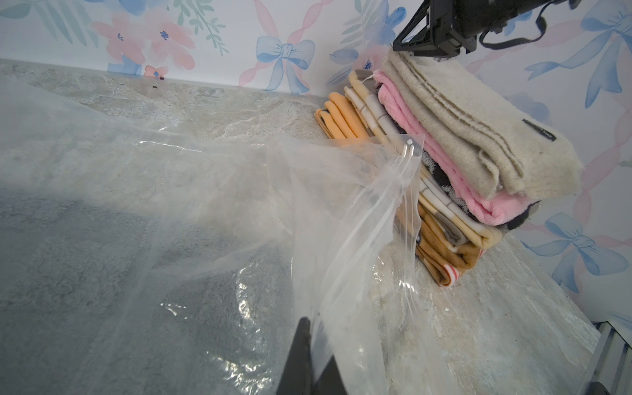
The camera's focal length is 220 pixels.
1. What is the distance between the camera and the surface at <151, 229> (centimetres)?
26.0 cm
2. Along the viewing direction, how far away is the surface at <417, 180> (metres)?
0.400 m
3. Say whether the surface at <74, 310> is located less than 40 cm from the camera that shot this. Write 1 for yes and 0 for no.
1
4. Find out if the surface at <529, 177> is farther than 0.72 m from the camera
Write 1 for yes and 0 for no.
0
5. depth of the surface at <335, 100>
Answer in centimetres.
50.6 cm
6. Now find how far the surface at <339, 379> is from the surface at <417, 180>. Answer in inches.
15.5 in
